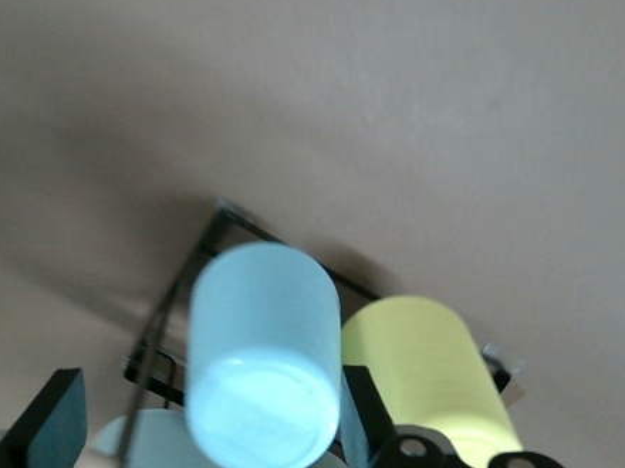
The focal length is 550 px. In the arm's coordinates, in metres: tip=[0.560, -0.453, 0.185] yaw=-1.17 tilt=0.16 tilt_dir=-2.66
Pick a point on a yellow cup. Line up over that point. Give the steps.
Yellow cup: at (422, 365)
Spot straight below the gripper: (224, 250)
Offset right in the image ≈ 0.087 m
Offset up in the image ≈ -0.039 m
Image right, in the arm's axes = (cos(yaw), sin(yaw)) = (cos(-1.17), sin(-1.17)) = (0.390, -0.921)
Image up, in the arm's axes = (-sin(yaw), cos(yaw)) = (0.921, 0.390)
Move = offset right × image right + offset up × image up = 0.087 × (0.390, -0.921) + (-0.039) × (0.921, 0.390) = (-0.002, -0.095) m
New position = tip + move = (0.560, -0.453) + (-0.002, -0.095) = (0.558, -0.548) m
Length of the move = √((-0.002)² + (-0.095)²) = 0.095 m
Lined up to begin with (within 0.02 m)? 0.095 ≥ 0.02, so no
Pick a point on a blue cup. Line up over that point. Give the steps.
Blue cup: at (263, 359)
Spot straight below the gripper: (224, 250)
Offset right in the image ≈ 0.017 m
Offset up in the image ≈ -0.015 m
Image right, in the arm's axes = (cos(yaw), sin(yaw)) = (cos(-1.17), sin(-1.17)) = (0.390, -0.921)
Image up, in the arm's axes = (-sin(yaw), cos(yaw)) = (0.921, 0.390)
Move = offset right × image right + offset up × image up = 0.017 × (0.390, -0.921) + (-0.015) × (0.921, 0.390) = (-0.007, -0.022) m
New position = tip + move = (0.560, -0.453) + (-0.007, -0.022) = (0.553, -0.475) m
Length of the move = √((-0.007)² + (-0.022)²) = 0.023 m
Lined up to begin with (within 0.02 m)? 0.023 ≥ 0.02, so no
